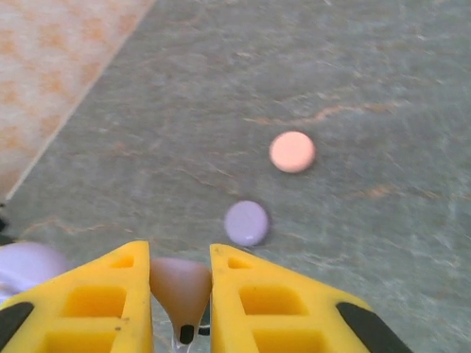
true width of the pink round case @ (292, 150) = 5.0cm
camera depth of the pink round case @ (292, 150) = 41.7cm
